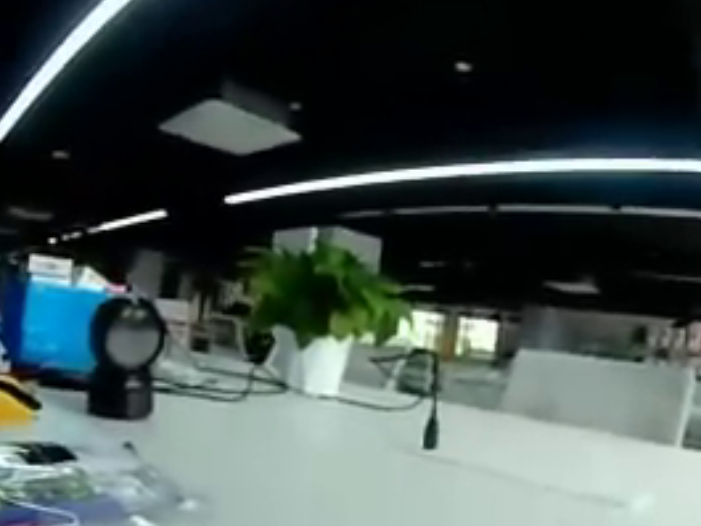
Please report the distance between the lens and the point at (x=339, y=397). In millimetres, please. The depth is 1060mm.
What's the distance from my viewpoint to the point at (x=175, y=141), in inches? Around 193.9in.
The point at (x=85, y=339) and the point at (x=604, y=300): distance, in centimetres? It comes to 486.5cm.
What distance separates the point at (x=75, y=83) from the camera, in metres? Looks like 4.186m.
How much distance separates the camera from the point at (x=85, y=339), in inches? The point at (x=85, y=339) sits about 35.0in away.
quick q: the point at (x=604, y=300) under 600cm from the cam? Yes
